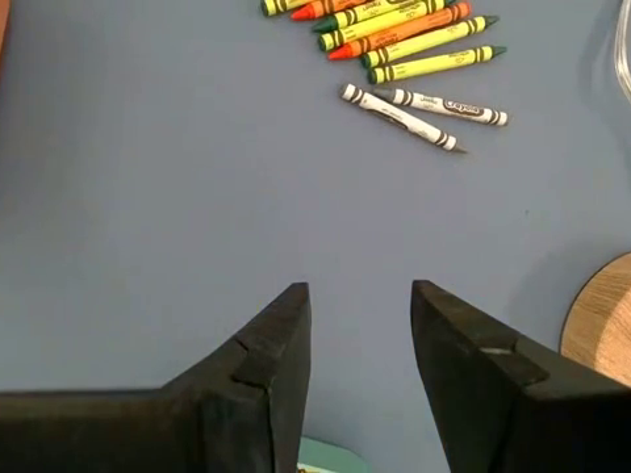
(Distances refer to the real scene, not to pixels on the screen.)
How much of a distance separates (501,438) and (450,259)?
0.232m

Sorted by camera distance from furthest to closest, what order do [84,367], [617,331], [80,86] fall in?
[617,331] > [84,367] > [80,86]

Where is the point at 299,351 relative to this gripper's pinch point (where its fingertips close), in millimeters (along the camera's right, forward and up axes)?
(-15, -22, -5)

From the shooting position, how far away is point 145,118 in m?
0.232

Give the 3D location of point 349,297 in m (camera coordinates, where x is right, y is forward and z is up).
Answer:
(0.021, 0.273, -0.039)

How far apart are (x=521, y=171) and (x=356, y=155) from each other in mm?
117

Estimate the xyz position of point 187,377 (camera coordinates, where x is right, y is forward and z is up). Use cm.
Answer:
(-1.9, 6.4, -2.1)

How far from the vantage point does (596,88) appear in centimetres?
28.9

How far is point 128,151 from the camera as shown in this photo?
23.2cm

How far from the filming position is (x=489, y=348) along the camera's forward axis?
0.226ft

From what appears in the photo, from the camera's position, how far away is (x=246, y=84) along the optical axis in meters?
0.240

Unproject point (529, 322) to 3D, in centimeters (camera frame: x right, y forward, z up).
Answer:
(15.4, 30.6, -6.2)

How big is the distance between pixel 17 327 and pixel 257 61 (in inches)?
7.76

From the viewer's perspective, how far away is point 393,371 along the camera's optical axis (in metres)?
0.288

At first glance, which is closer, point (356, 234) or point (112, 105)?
point (112, 105)

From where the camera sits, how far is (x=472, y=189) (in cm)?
28.0

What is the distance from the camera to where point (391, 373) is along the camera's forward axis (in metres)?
0.288

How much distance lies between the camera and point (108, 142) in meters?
0.230

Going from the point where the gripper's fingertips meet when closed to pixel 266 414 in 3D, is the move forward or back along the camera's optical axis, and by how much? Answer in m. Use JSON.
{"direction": "back", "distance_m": 0.047}

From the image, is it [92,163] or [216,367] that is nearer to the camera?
[216,367]

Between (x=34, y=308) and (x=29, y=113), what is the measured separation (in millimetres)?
104

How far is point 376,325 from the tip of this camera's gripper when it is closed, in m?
0.178

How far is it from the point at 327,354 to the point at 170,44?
0.669 ft

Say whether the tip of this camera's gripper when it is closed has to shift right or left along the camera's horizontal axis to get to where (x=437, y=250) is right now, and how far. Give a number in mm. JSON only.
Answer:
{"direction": "right", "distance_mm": 68}

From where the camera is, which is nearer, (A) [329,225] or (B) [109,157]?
(B) [109,157]

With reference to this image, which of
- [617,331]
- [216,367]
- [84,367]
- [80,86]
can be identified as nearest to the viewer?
[216,367]

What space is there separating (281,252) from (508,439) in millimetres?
205
